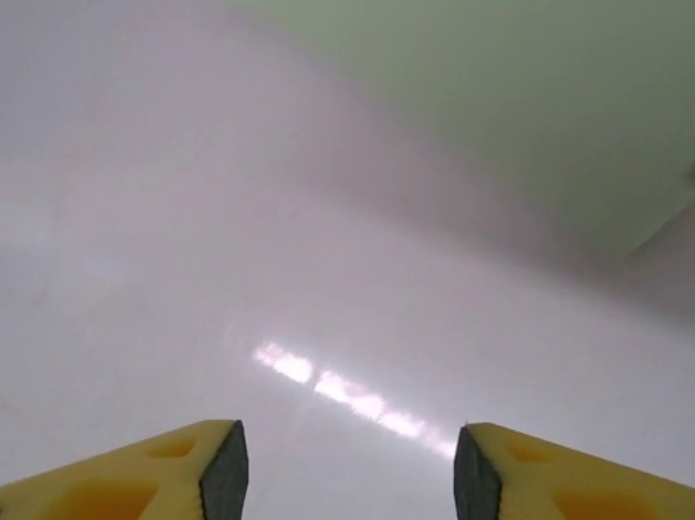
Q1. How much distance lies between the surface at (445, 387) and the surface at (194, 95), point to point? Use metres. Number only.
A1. 0.123

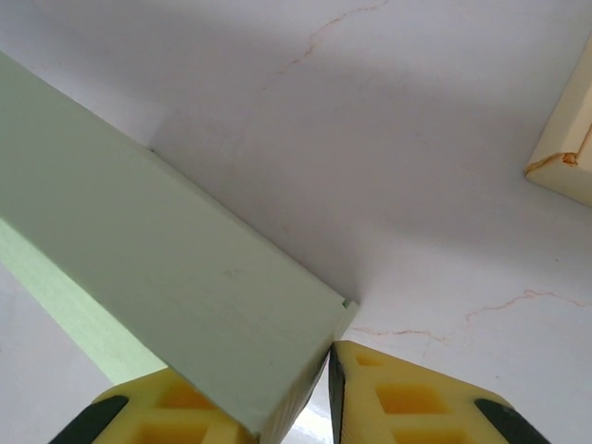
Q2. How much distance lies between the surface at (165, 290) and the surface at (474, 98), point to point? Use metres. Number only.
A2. 0.170

